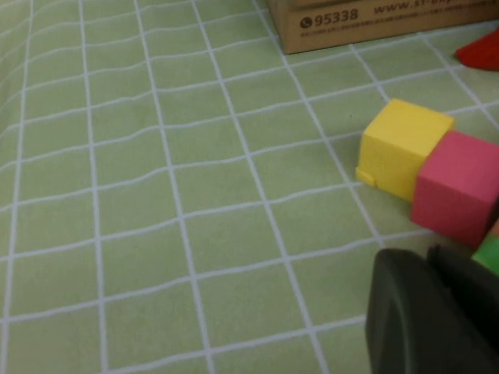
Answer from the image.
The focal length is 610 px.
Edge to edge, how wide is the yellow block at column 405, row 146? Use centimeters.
3 centimeters

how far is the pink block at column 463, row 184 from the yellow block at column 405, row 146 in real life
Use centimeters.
4 centimeters

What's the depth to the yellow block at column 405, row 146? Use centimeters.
32 centimeters

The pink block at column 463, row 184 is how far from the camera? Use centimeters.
29 centimeters

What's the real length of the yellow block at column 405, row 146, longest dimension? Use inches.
2 inches

